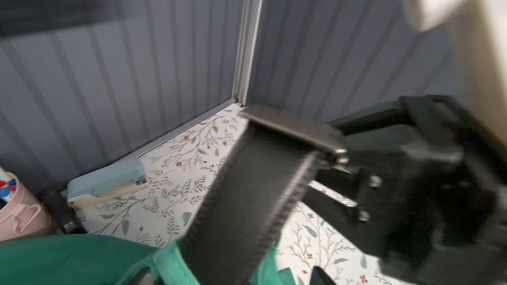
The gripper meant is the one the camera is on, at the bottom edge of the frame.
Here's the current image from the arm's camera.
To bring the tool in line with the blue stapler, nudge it left.
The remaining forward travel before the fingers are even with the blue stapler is twenty-nine centimetres.
